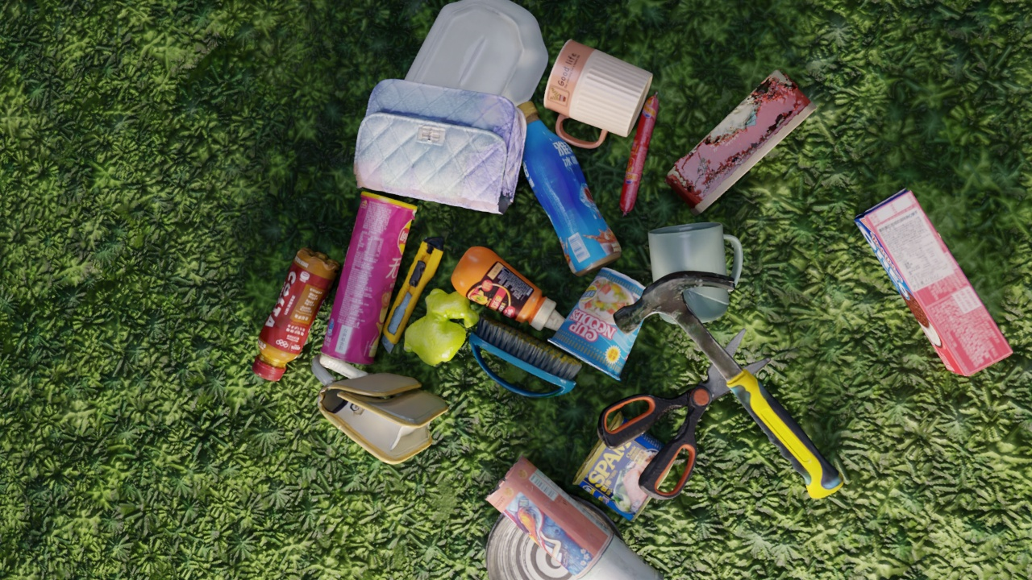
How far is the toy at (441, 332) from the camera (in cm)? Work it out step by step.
Edges: (462, 296), (421, 360)
Actual size parallel to the image plane ≈ 9.6 cm
Size in pixels = √((462 − 421)² + (360 − 296)²) = 76 px
Focal length ≈ 740 px
Distance = focal length × actual size ÷ size in pixels = 740 × 9.6 ÷ 76 = 93.5 cm
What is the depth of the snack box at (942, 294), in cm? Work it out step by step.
Edges: (882, 202), (984, 367)
Actual size parallel to the image plane ≈ 21.5 cm
Size in pixels = √((984 − 882)² + (367 − 202)²) = 194 px
Distance = focal length × actual size ÷ size in pixels = 740 × 21.5 ÷ 194 = 82.0 cm
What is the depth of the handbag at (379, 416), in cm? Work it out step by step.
Edges: (312, 358), (431, 443)
Actual size parallel to the image plane ≈ 17.5 cm
Size in pixels = √((431 − 312)² + (443 − 358)²) = 146 px
Distance = focal length × actual size ÷ size in pixels = 740 × 17.5 ÷ 146 = 88.7 cm
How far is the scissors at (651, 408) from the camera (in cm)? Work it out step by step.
Edges: (612, 448), (713, 367)
Actual size parallel to the image plane ≈ 15.0 cm
Size in pixels = √((713 − 612)² + (448 − 367)²) = 129 px
Distance = focal length × actual size ÷ size in pixels = 740 × 15.0 ÷ 129 = 86.0 cm
